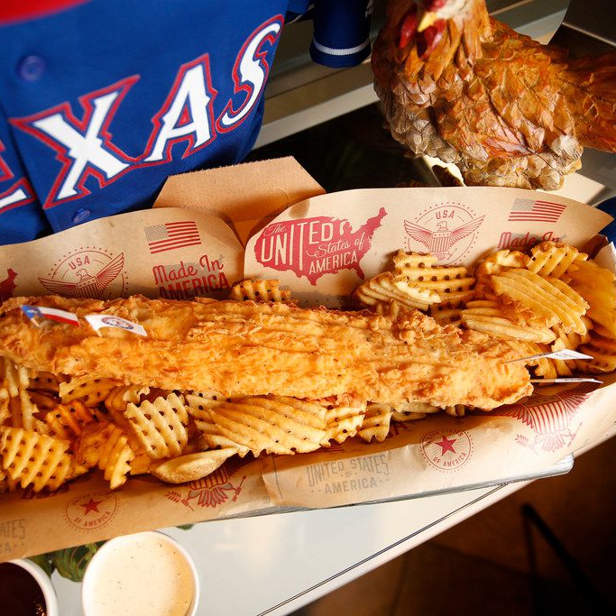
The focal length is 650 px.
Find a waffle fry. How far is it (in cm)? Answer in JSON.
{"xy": [270, 424], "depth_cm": 38.0}
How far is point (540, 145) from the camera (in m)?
0.369
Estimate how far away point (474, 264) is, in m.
0.451
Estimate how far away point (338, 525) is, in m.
0.440
